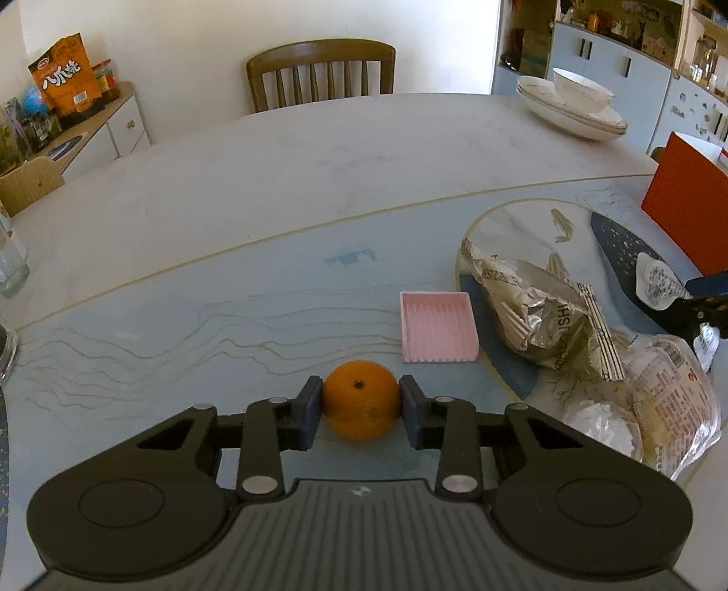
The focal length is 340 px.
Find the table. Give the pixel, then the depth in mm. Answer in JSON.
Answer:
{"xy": [319, 173], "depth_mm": 308}

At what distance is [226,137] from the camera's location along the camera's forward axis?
0.39 meters

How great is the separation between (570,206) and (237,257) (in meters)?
0.31

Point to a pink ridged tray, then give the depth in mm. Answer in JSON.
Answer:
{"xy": [438, 333], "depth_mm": 192}

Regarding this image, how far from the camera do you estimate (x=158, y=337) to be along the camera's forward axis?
0.642 ft

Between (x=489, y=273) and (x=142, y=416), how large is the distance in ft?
0.71

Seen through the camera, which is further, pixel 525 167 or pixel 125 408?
pixel 525 167

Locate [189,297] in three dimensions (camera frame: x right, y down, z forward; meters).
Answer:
(-0.119, -0.005, 0.216)

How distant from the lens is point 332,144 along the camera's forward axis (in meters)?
0.35

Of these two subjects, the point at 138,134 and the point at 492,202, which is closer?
the point at 492,202

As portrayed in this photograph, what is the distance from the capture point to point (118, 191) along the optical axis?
1.093 feet

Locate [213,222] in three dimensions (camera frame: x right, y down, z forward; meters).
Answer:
(-0.126, -0.070, 0.268)

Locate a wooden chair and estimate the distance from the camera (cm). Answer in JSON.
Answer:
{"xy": [321, 52], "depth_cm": 80.7}

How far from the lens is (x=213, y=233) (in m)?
0.26

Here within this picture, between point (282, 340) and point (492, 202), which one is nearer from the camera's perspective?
point (282, 340)

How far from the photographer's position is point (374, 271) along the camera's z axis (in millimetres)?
226

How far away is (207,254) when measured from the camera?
24.3 centimetres

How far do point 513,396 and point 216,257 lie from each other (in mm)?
222

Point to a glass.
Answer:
(12,264)

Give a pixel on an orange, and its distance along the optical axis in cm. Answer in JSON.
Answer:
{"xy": [361, 399], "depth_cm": 12.4}

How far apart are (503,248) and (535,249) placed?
2.9 cm

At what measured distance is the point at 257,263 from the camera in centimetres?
23.4
